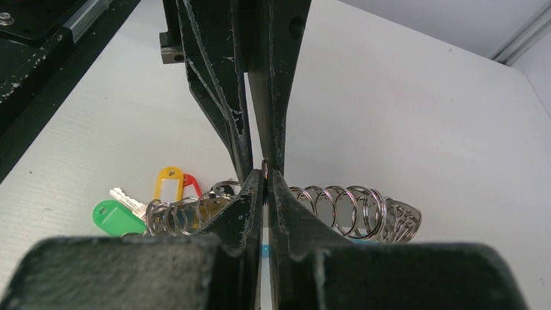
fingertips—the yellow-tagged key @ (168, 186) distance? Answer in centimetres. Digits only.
15.2
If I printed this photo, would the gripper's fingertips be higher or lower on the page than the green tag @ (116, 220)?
higher
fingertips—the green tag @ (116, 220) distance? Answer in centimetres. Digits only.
15.7
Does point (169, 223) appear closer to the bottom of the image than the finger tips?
yes
